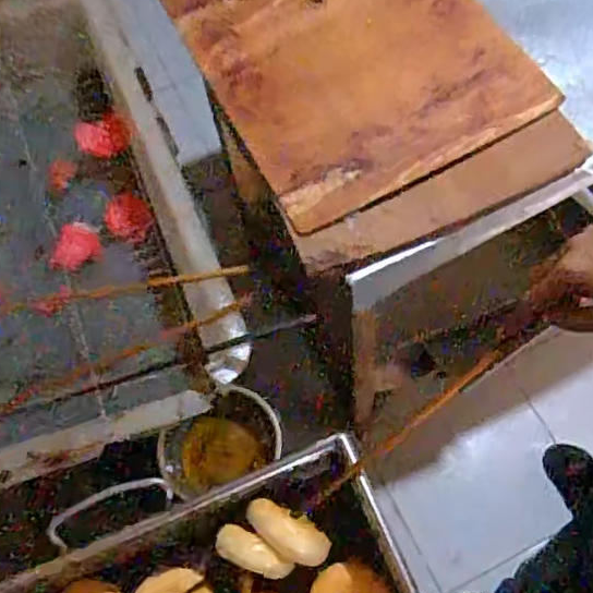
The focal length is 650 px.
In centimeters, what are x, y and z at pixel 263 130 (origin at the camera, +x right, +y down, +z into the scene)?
(-4.3, -23.0, 94.3)

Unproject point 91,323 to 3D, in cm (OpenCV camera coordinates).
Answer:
(-23.3, 3.3, 76.3)

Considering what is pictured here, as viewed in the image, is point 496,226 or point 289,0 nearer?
point 496,226

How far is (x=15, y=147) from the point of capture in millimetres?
941

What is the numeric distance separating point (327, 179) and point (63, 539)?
0.567m

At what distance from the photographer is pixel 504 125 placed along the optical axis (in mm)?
948

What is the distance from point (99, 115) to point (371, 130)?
38.6 cm

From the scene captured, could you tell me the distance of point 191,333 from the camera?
2.462ft

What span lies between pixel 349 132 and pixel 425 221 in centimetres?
16.7

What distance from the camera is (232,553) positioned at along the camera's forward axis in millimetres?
664

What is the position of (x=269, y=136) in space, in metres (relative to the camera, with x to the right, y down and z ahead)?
(-0.034, -0.219, 0.935)

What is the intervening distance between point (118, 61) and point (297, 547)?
0.732 metres

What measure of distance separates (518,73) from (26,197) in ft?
2.385

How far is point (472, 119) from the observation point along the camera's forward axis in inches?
36.93

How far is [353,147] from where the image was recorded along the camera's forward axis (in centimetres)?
93.5

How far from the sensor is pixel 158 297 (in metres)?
0.765

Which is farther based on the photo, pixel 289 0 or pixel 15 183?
pixel 289 0

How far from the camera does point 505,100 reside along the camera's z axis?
0.947 m

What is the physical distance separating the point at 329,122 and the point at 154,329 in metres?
0.391

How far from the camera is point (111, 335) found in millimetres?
754
